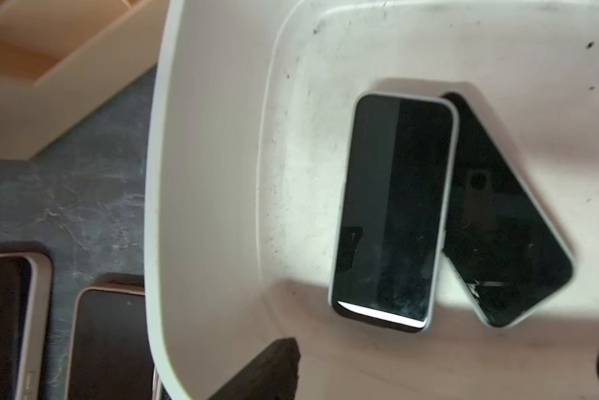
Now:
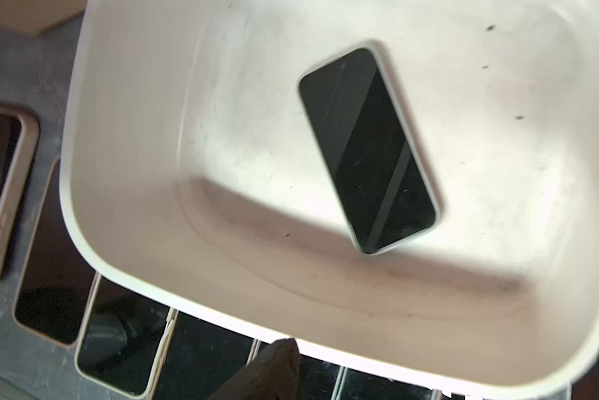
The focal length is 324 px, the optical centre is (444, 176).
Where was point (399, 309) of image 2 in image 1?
[559, 391]
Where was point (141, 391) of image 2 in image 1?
out of view
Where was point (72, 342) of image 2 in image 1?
out of view
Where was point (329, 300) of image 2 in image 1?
out of view
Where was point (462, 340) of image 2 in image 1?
out of view
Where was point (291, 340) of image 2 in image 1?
on the gripper
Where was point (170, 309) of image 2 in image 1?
out of view
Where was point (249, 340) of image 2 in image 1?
out of view
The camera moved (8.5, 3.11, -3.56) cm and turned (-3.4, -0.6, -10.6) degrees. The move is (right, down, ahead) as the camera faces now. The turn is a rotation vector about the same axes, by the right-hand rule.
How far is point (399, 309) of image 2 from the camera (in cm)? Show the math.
In image 1: (559, 391)
Lens distortion: small, but non-square pixels can throw off triangulation
Estimated depth ≈ 24.4 cm
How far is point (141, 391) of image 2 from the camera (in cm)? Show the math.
In image 1: out of view, so can't triangulate
Estimated depth ≈ 27.7 cm
